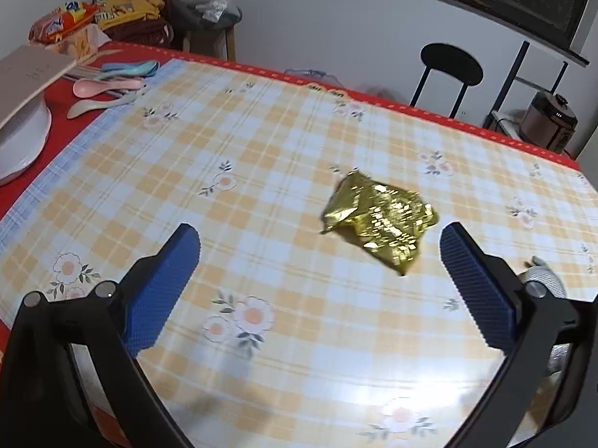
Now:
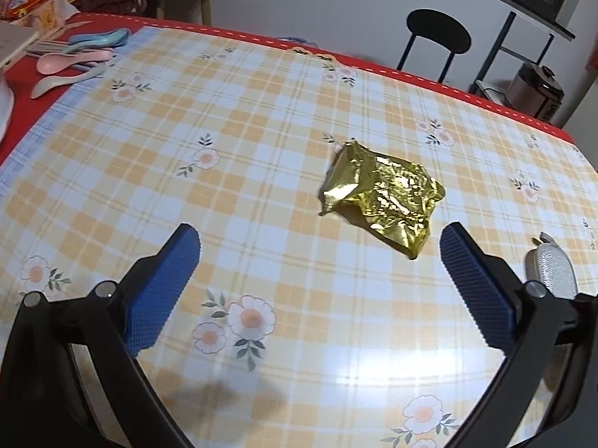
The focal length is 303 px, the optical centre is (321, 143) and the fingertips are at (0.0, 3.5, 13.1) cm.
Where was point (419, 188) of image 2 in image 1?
[413, 213]
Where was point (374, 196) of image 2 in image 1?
[369, 219]
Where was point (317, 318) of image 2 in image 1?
[310, 319]
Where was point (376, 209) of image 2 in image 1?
[370, 230]
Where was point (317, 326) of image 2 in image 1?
[309, 326]
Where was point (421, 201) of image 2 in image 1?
[414, 225]
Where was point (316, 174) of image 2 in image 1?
[321, 199]
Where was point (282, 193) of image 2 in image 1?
[289, 214]
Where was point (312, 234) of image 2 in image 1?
[313, 249]
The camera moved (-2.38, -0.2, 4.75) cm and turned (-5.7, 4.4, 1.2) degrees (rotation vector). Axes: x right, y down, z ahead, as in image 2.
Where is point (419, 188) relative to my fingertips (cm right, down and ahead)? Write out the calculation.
Match in image 1: (413, 213)
Lens distortion: small
With the camera's turn undone = (413, 213) rotated by (5.7, -4.4, -1.2) degrees = (388, 179)
Shift in x = 388 - 419 = -31 px
Pixels from centre = 388 - 321 = 67 px
Depth = (focal length × move right - pixels from centre × move ahead) / shift = (303 × (-2.38) - 67 × 4.75) / (-31) = (-721.14 - 318.25) / (-31) = -1039.39 / (-31) = 33.5 cm
Right of the camera ≈ 11.5 cm
Down from the camera ≈ 5.2 cm
From the fingertips = (right, down, depth) - fingertips = (11.5, 5.2, 33.5) - (0.0, 3.5, 13.1) = (11.5, 1.7, 20.4) cm
Would closing now pinch that exact spot? no
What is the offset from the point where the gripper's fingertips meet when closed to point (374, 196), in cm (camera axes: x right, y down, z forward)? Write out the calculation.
Match in image 1: (369, 219)
Lens distortion: small
With the camera's turn undone = (369, 219) rotated by (5.7, -4.4, -1.2) degrees = (346, 186)
Shift in x = 346 - 374 = -28 px
Pixels from centre = 346 - 321 = 25 px
Depth = (focal length × move right - pixels from centre × move ahead) / shift = (303 × (-2.38) - 25 × 4.75) / (-28) = (-721.14 - 118.75) / (-28) = -839.89 / (-28) = 30.0 cm
Right of the camera ≈ 5.4 cm
Down from the camera ≈ 5.3 cm
From the fingertips = (right, down, depth) - fingertips = (5.4, 5.3, 30.0) - (0.0, 3.5, 13.1) = (5.4, 1.8, 16.9) cm
Would closing now pinch that exact spot? no
